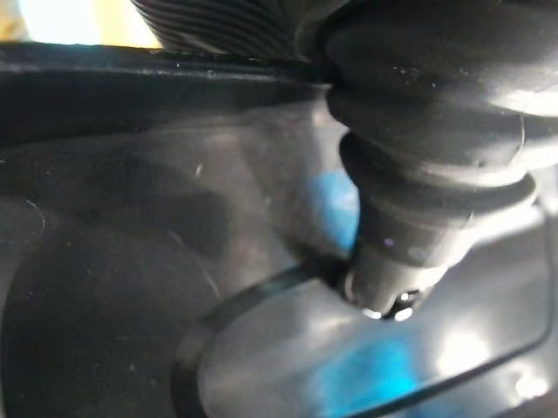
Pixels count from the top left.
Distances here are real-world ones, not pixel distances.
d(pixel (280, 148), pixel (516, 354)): 15.3 centimeters
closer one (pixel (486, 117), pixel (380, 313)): pixel (486, 117)
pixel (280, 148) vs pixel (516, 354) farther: pixel (516, 354)
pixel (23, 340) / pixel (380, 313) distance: 10.0 centimeters
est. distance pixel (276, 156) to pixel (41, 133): 5.3 centimeters
